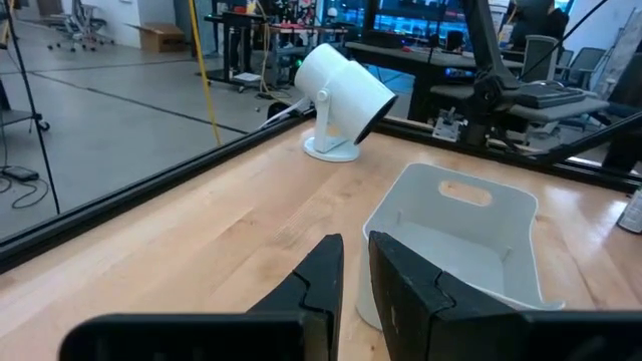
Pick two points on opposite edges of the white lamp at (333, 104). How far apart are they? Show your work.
True size: about 17.1 cm
Edges: (304, 147), (360, 65)
Apparent size = sqrt((360 - 304)^2 + (147 - 65)^2) = 99 px
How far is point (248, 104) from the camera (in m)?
3.333
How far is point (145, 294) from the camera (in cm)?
27.3
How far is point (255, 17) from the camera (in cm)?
340.0
